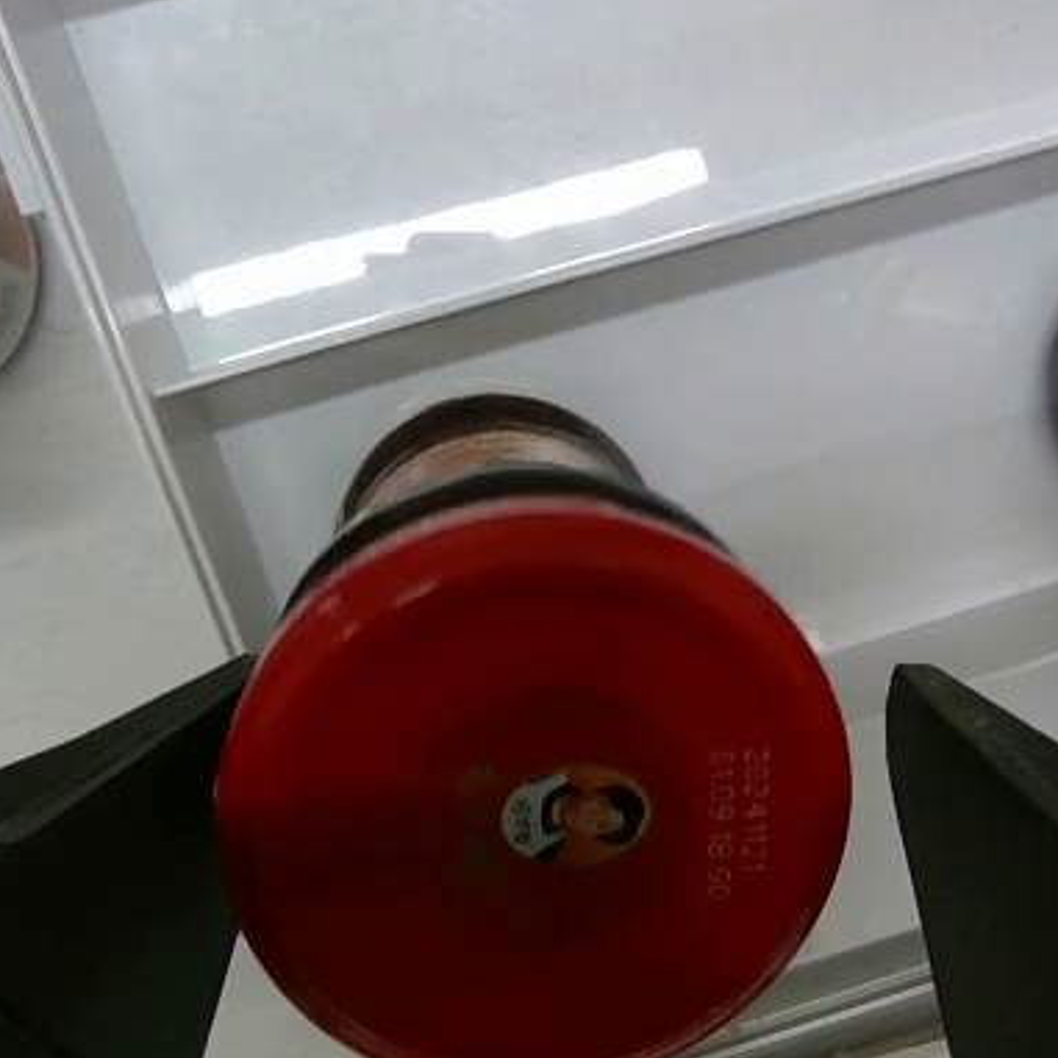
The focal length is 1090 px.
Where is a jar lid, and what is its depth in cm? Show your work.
Pixel: (534, 795)
Edge pixels: (255, 678), (814, 918)
Apparent span = √((814 − 255)² + (918 − 678)²) = 608 px
True span ≈ 6.0 cm
Depth = focal length × true span ÷ apparent span = 1090 × 6.0 ÷ 608 = 10.8 cm
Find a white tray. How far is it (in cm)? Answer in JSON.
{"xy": [337, 134], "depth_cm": 21.8}
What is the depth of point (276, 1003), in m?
0.266
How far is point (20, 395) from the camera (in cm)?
22.6
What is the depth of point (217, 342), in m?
0.224
